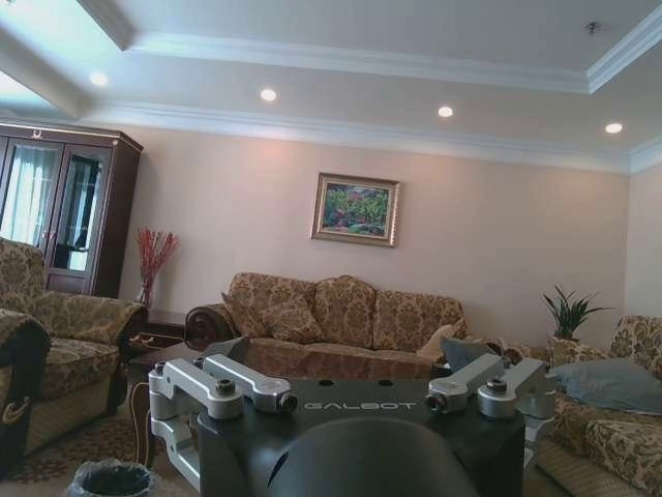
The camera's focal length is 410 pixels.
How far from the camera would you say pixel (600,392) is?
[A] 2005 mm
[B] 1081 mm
A
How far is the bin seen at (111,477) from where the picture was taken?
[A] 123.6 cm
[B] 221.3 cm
A
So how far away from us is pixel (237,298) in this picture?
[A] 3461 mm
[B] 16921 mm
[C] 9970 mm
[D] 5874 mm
A
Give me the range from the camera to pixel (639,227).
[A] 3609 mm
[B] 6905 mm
A
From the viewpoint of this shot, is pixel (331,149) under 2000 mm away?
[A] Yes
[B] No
B
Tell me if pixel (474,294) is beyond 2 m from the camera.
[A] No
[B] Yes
B
